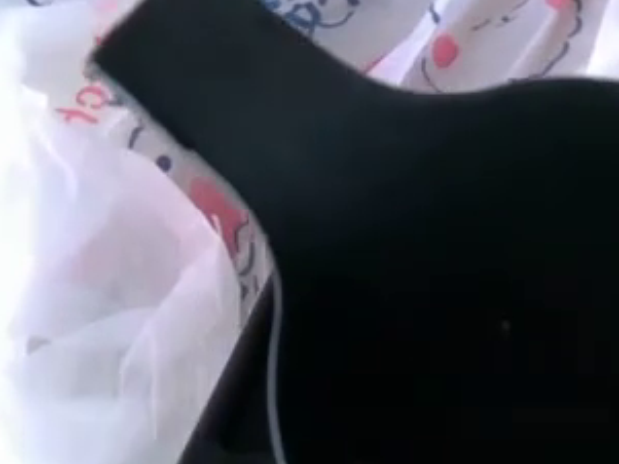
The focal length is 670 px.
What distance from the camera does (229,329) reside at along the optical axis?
0.211 metres

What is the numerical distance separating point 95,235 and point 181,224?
0.108 ft

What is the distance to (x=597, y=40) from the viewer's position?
219mm

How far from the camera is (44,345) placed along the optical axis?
0.702 ft

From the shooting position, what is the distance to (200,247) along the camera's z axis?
0.710 feet

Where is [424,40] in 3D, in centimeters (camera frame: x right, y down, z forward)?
(4.0, -6.5, 23.1)

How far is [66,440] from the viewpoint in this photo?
0.201 m

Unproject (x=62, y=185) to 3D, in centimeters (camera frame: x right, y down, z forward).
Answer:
(-8.2, -1.5, 23.7)

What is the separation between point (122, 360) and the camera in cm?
21.5

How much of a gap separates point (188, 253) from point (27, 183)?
0.061 m

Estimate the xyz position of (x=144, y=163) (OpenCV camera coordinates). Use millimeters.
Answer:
(-55, -23, 238)

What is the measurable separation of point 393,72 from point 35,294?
0.139 m

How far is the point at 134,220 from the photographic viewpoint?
23.3 cm

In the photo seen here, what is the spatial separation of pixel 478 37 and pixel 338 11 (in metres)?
0.070

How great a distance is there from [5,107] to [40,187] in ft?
0.092

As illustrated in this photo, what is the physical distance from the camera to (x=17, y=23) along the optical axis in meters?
0.228

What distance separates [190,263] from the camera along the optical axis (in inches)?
8.58
